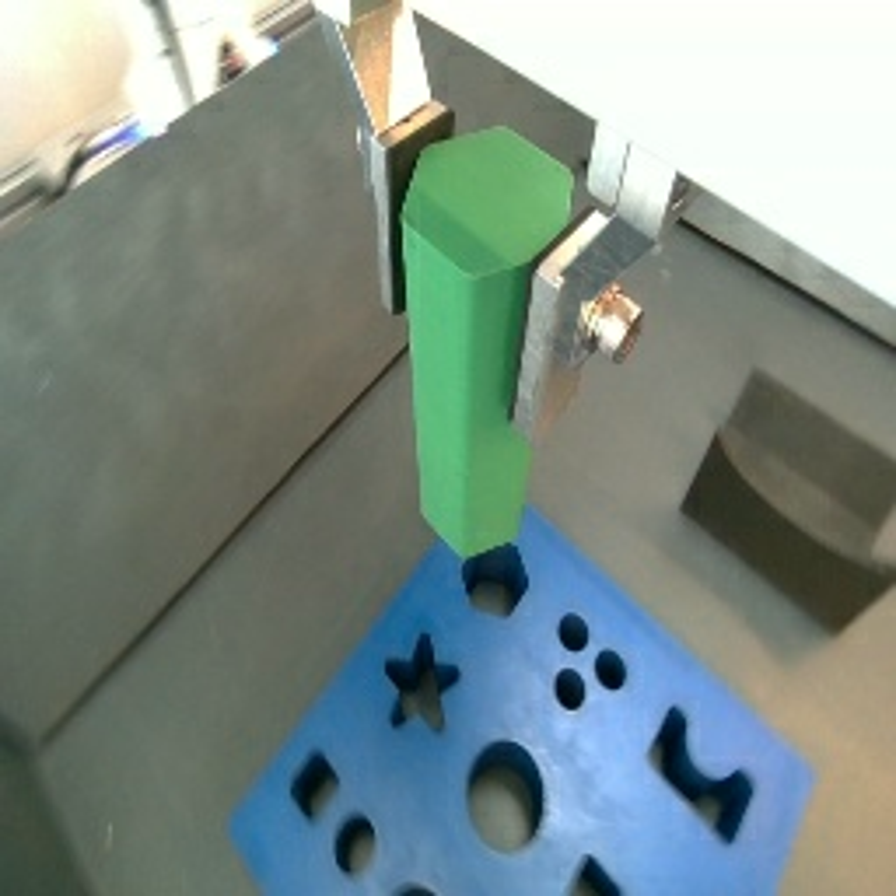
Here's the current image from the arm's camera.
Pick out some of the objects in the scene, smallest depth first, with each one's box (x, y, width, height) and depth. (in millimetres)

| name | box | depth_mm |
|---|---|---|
| blue shape sorting board | [231, 511, 581, 385] | 296 |
| dark gray curved block | [682, 374, 214, 256] | 391 |

